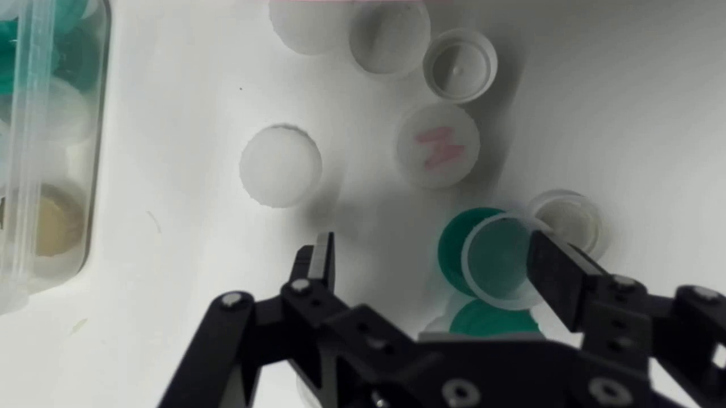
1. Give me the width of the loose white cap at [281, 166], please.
0.040 meters
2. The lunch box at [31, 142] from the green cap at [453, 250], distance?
0.196 meters
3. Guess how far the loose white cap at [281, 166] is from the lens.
0.188 meters
